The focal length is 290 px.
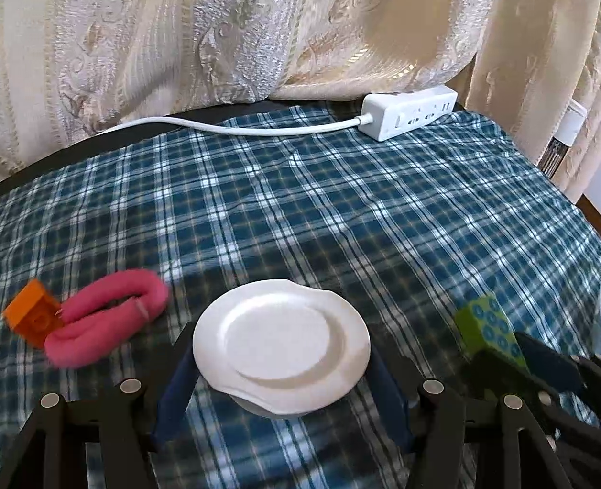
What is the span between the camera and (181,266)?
17.1 cm

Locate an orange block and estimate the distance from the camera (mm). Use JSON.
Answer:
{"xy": [34, 312], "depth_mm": 109}

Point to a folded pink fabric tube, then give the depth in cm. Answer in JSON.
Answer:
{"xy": [108, 316], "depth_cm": 11.9}

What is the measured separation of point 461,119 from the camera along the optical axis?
343 millimetres

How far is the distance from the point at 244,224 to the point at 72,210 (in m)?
0.15

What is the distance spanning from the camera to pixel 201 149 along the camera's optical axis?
0.25 m

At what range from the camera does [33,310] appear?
4.28 inches

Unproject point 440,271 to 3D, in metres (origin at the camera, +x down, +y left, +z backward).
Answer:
(0.018, -0.095, -0.184)

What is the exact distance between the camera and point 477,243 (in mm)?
203

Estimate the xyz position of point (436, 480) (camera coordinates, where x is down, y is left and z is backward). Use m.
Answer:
(0.049, -0.030, -0.042)

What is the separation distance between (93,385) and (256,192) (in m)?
0.17

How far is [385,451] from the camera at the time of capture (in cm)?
11.1

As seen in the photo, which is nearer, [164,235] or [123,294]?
[123,294]

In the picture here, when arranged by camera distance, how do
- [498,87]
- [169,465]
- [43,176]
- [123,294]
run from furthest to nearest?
[498,87] → [43,176] → [123,294] → [169,465]

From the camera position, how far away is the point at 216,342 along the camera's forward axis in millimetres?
97

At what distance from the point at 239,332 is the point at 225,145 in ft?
0.68

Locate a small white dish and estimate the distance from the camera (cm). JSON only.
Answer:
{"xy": [281, 341], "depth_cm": 10.1}

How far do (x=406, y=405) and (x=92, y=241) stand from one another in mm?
215

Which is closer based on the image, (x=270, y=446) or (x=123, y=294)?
(x=270, y=446)

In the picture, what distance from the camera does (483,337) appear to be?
12.5cm
